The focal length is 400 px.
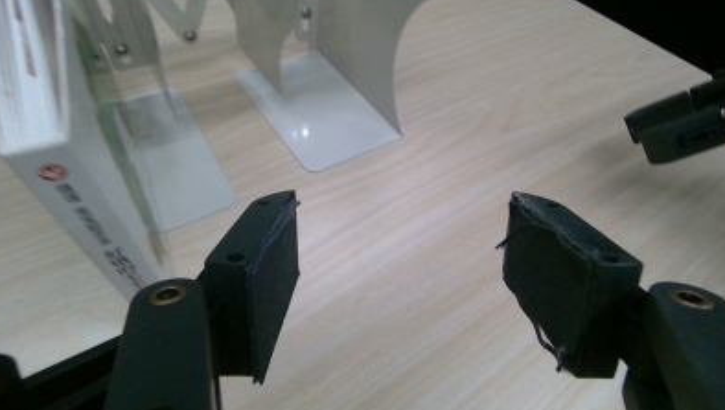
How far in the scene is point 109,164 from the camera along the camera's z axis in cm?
15.9

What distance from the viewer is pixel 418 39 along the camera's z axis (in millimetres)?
417

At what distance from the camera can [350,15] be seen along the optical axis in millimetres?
314

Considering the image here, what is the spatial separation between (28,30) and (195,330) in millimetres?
148

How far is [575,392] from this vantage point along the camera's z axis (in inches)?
8.28

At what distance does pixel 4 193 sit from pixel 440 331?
0.907ft

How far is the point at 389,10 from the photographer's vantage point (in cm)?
27.3

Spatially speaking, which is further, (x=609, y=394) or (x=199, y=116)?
(x=199, y=116)

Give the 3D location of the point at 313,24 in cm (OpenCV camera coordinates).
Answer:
(-4.4, -16.3, 35.9)

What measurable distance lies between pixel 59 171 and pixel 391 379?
0.168 meters

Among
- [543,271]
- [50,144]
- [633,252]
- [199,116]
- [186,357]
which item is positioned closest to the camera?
[186,357]

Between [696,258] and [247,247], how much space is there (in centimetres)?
32.8

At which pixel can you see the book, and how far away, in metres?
[48, 155], 0.113 metres

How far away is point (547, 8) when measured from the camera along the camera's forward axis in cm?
50.8

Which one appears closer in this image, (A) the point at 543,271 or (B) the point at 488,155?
(A) the point at 543,271

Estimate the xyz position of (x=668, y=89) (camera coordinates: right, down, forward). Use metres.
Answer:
(0.327, -0.124, 0.415)

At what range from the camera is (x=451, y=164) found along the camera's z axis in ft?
1.008

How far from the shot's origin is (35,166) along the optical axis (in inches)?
4.48
